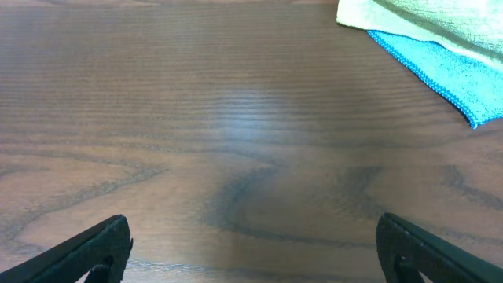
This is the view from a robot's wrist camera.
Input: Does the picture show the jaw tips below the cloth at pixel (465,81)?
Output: yes
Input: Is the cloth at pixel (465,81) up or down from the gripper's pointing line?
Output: up
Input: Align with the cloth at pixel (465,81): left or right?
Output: right
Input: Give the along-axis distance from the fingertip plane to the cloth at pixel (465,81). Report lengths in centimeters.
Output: 14.6
